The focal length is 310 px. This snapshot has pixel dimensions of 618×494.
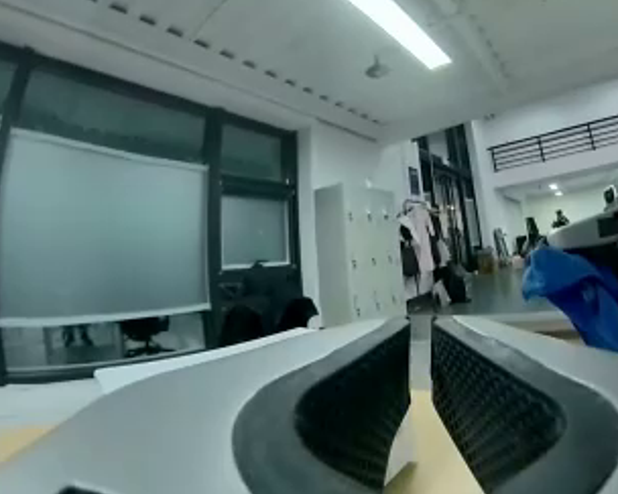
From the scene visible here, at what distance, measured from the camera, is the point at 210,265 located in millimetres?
2924

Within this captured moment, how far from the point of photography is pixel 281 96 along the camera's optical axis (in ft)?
9.915

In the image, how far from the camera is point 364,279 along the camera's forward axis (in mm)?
3140

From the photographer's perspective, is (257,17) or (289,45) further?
(289,45)

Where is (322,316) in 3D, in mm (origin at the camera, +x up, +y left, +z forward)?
(-706, -119, 3280)

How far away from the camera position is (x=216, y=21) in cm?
209.7

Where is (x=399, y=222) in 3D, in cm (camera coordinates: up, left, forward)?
(30.1, -117.9, 399.2)

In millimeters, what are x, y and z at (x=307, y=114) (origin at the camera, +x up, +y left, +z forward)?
(1443, 69, 3281)

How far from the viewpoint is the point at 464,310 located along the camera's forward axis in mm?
3655

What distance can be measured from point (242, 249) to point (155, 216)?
86.7 centimetres

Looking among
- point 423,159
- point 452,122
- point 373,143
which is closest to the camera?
point 452,122

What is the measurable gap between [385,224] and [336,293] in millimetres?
959

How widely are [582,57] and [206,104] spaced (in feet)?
13.148

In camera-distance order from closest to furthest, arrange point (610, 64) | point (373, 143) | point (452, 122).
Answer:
point (610, 64) → point (452, 122) → point (373, 143)

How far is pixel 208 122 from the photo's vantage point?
303.6 centimetres

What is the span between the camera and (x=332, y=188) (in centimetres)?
310.5

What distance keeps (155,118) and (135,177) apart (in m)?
0.591

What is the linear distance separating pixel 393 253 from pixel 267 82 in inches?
90.69

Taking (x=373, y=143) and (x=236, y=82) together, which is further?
(x=373, y=143)

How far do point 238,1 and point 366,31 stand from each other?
1.047m

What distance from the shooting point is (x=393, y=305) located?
3.431m

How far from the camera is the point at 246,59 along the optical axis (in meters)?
2.637

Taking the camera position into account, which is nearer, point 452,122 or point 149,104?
point 149,104
